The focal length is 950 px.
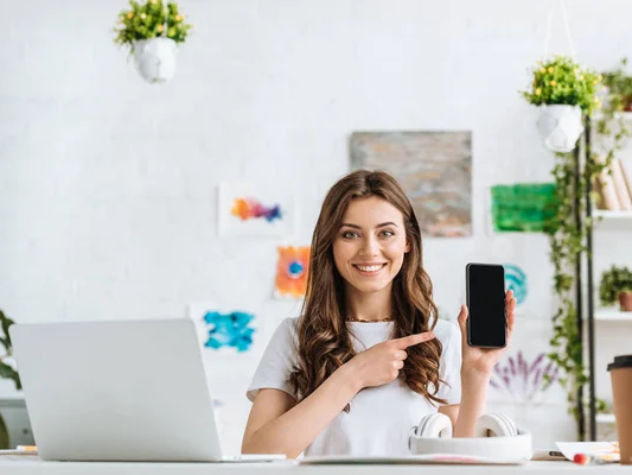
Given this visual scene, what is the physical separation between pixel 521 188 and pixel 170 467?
2870 mm

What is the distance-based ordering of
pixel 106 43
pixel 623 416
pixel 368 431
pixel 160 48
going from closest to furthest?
pixel 623 416 < pixel 368 431 < pixel 160 48 < pixel 106 43

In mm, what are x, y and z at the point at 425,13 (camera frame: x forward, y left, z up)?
(3845, -441, 903)

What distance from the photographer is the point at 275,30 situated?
3.87 m

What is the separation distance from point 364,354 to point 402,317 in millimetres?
354

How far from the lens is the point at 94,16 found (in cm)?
391

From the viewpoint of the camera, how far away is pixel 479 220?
3731 millimetres

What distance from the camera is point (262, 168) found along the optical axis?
12.5ft

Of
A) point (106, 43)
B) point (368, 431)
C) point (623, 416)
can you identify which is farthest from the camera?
point (106, 43)

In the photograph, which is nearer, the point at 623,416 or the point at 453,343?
the point at 623,416

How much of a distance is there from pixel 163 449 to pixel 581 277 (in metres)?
2.80

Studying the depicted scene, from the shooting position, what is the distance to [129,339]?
117cm

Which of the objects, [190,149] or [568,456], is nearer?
[568,456]

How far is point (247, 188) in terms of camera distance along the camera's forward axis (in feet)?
12.4

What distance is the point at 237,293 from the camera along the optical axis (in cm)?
377

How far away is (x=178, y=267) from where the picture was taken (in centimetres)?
379

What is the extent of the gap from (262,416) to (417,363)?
0.33 metres

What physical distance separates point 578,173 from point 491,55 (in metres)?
0.60

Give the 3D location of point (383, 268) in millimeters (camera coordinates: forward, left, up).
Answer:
(1930, -137, -64)

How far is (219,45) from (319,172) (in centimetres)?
67

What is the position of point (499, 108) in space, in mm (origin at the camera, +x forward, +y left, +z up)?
(3785, -731, 512)

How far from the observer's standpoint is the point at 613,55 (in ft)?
12.5
